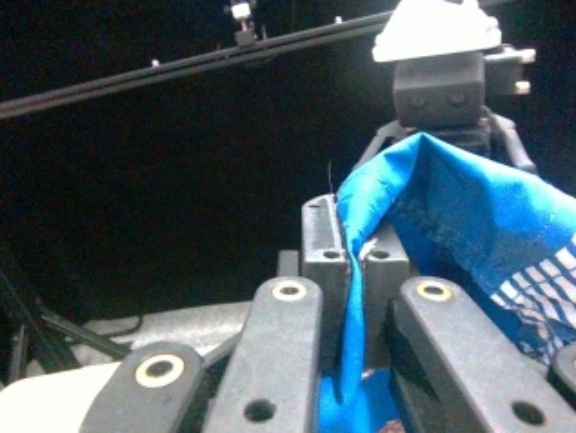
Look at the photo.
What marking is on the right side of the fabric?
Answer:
It has a pattern of white stripes or bars.
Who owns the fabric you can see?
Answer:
I can't tell from the photo.
Let me know whether the blue cloth at (451, 217) is farther from the camera than 8 in. Format: JSON
Answer:
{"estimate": false}
Looking at this photo, what's the depth of pixel (100, 120) in inches? Format: JSON
Answer:
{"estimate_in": 52.1}
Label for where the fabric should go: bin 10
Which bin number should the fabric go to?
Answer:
Bin 10.
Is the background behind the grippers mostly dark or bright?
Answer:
Mostly dark.
